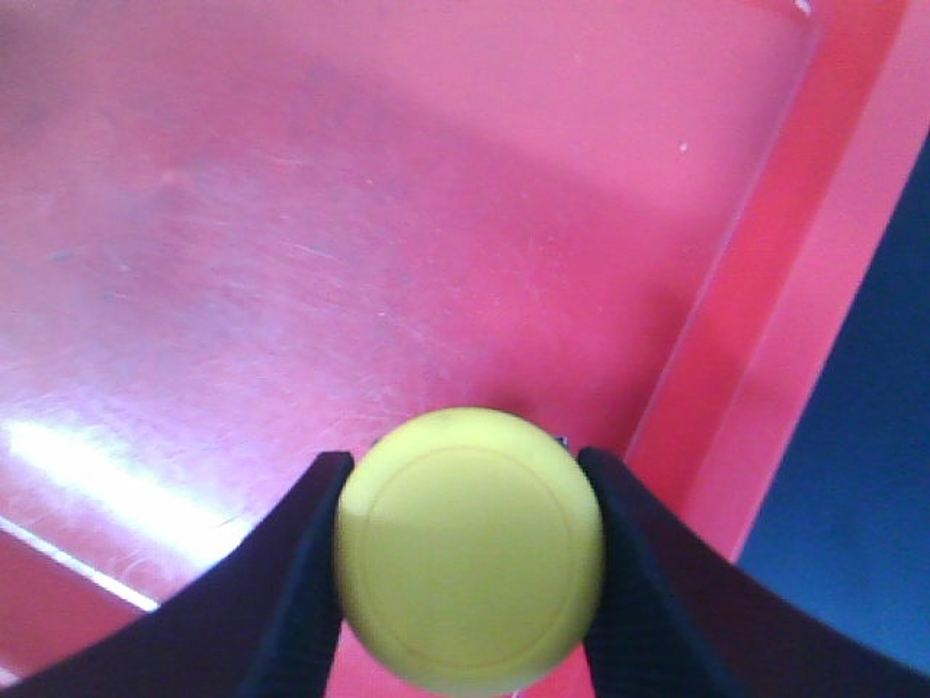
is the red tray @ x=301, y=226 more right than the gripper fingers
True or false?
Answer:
False.
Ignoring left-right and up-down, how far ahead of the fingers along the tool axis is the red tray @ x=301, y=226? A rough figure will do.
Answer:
10 cm in the pointing direction.
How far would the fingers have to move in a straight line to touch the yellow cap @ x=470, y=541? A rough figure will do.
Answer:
The gap is 2 cm.
